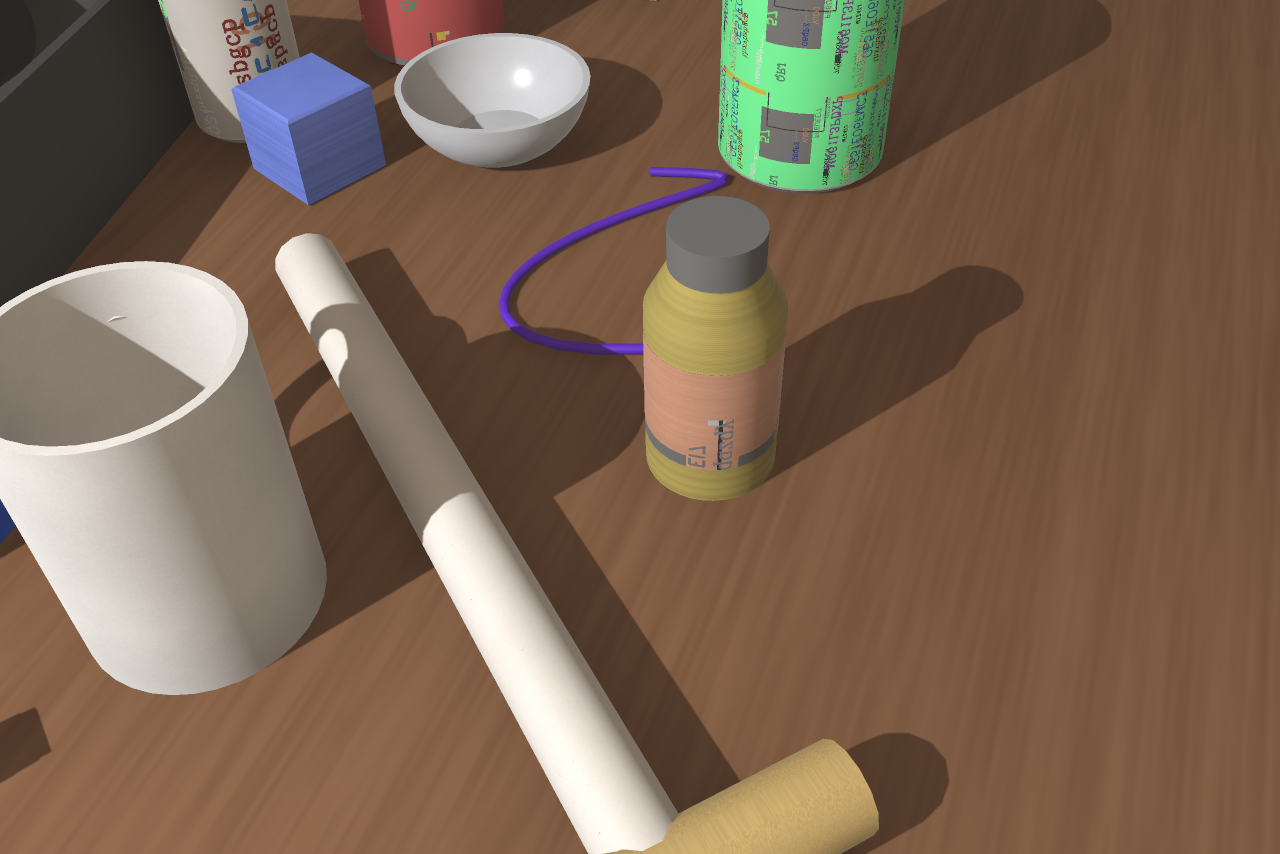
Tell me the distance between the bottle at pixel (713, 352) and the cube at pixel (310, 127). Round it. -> My estimate is 0.24 meters.
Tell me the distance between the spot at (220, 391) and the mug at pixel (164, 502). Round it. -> My estimate is 0.03 meters.
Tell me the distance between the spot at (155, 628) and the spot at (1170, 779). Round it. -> My estimate is 0.28 meters.
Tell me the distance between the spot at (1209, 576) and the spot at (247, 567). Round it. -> My estimate is 0.29 meters.
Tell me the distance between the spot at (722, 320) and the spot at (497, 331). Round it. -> My estimate is 0.14 meters.
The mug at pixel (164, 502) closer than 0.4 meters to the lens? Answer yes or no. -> yes
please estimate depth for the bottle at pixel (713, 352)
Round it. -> I'd say 0.36 meters.
